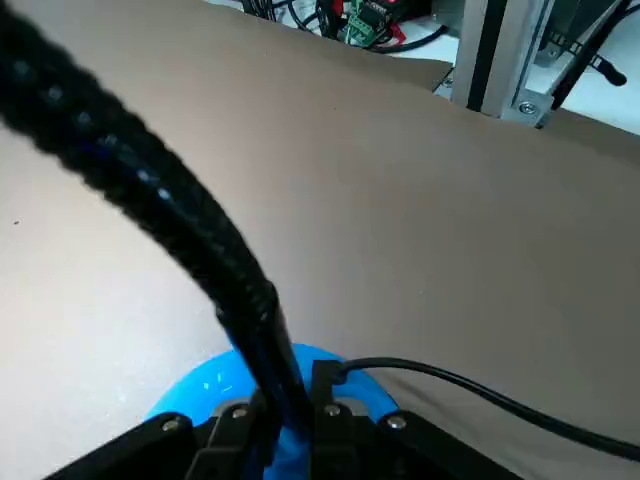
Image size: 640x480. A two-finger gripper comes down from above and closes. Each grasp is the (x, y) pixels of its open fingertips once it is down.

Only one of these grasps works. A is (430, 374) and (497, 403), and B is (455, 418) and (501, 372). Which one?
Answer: B

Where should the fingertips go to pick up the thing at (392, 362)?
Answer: [[456, 422], [468, 356]]

